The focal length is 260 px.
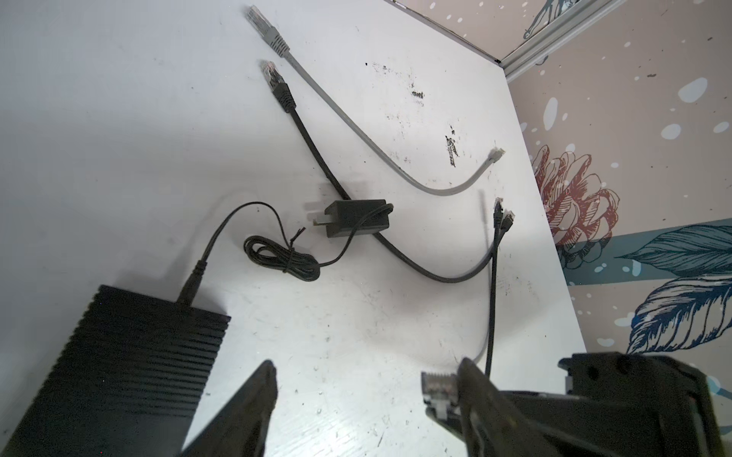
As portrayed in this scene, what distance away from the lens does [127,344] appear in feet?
0.43

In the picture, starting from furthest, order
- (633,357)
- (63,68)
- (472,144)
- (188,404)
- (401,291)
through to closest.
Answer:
(472,144) → (401,291) → (63,68) → (188,404) → (633,357)

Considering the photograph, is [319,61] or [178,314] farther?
[319,61]

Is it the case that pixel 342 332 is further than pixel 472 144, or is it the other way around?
pixel 472 144

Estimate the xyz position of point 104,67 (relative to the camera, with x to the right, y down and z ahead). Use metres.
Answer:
(-0.178, -0.099, 0.175)

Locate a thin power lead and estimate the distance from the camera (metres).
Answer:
(196,272), 0.165 metres

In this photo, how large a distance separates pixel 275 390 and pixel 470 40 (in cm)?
68.3

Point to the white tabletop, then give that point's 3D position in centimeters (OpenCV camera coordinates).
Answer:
(118,138), at (-16.3, -5.2, 17.0)

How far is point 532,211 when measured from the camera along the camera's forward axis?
20.10 inches

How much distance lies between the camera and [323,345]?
215 mm

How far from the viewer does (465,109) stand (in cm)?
45.5

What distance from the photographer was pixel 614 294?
521mm

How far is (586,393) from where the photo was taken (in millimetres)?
133

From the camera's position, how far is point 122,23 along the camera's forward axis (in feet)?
0.61

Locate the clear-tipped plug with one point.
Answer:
(437, 385)

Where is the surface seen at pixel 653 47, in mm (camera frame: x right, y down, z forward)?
(514, -292, 455)

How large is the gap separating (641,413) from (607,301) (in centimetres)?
58.8

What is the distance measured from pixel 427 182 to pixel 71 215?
1.069ft

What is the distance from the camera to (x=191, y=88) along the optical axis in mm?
204

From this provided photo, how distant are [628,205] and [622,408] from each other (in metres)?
0.57
